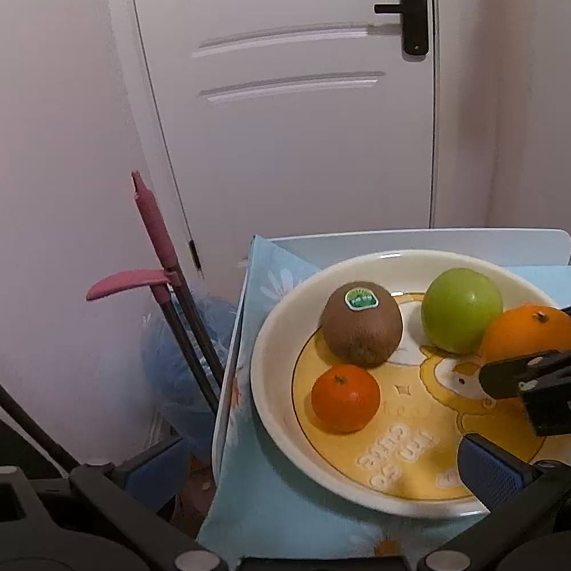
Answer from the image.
Prompt: Against the white door near column 283, row 91, is the cream plate near column 272, row 399 farther from or nearer to the camera? Reply farther or closer.
Response: closer

Prompt: Tell me whether the pink-handled broom near column 152, row 222 needs to go down or up in the image to reach the cream plate near column 272, row 399.
Response: down

Prompt: If the gripper fingers can only open to 3 inches, is the small mandarin near column 344, row 399 too wide to fit between them?
Response: no

Prompt: Versus the small mandarin near column 344, row 399, is the green apple near column 463, row 308 further right or further left in the image?
Response: right

Prompt: Direction check: does moving the green apple near column 463, row 308 to the pink-handled broom near column 152, row 222 mean going left or right in the image?
Response: left

